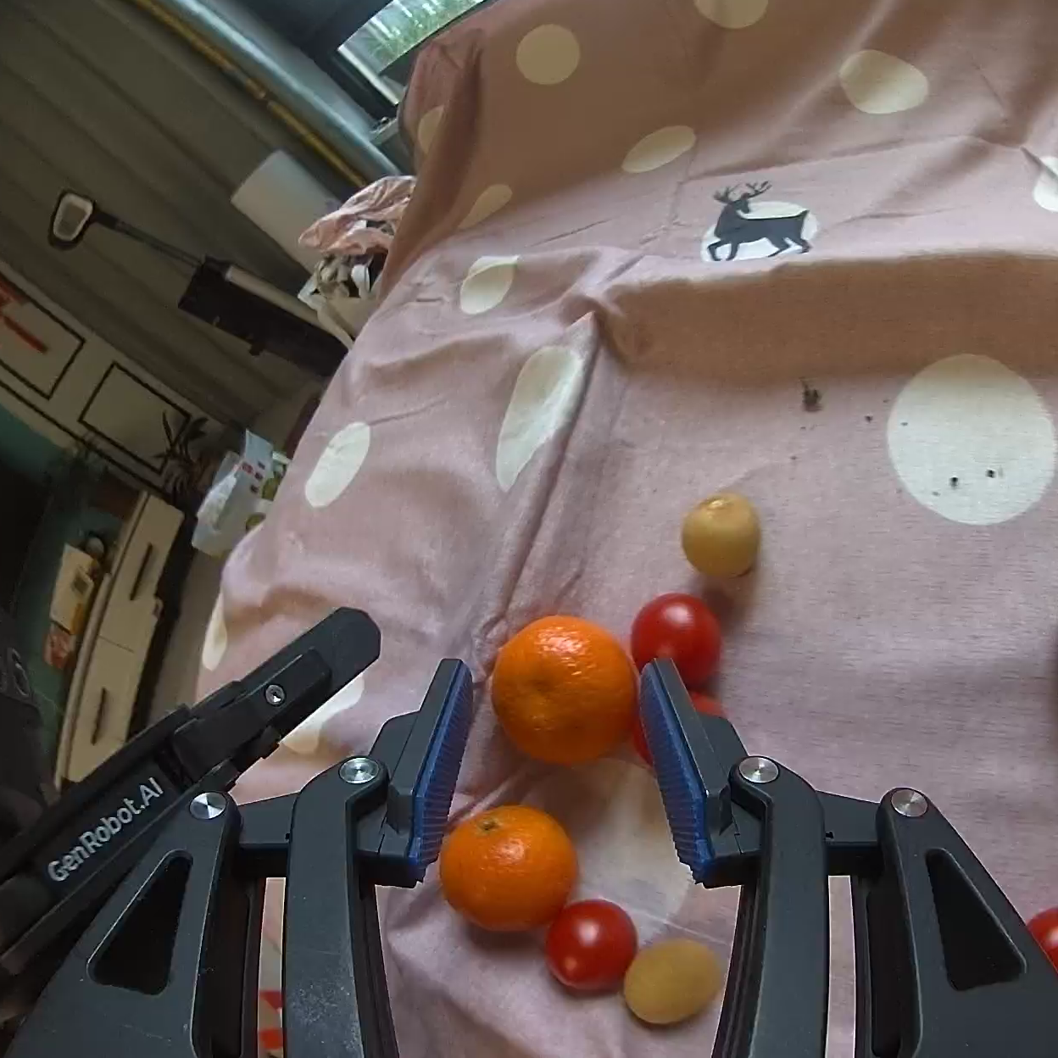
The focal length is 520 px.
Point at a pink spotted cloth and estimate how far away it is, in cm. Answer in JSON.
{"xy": [565, 405], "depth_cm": 21.1}
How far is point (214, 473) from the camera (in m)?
1.735
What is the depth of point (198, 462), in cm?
180.9
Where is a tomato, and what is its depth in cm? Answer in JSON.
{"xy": [593, 937], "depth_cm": 11.4}
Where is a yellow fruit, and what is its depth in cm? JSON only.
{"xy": [720, 535], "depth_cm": 15.7}
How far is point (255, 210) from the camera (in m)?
0.793
